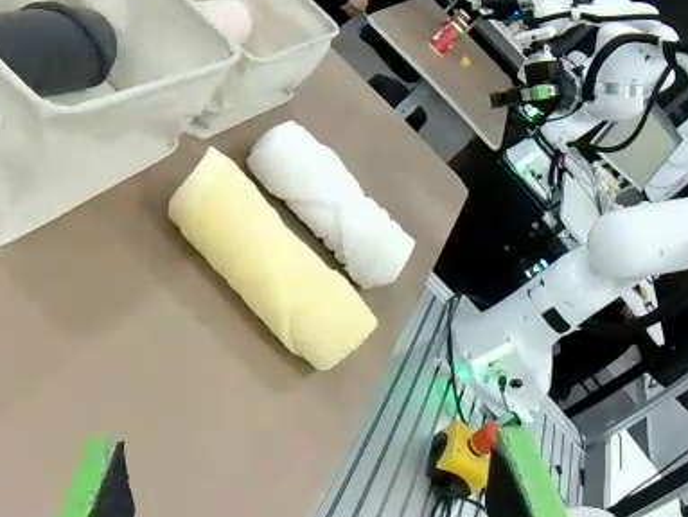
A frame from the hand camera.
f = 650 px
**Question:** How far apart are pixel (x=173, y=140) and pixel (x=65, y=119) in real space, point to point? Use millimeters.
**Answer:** 259 mm

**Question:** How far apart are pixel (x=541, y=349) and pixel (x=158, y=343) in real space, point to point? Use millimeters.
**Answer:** 752 mm

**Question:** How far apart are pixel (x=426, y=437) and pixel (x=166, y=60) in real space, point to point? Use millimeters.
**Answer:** 623 mm

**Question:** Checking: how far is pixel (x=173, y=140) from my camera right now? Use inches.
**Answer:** 25.2 in

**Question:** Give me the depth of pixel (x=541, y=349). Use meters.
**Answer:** 1.064 m

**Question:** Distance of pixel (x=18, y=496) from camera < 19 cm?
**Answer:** no

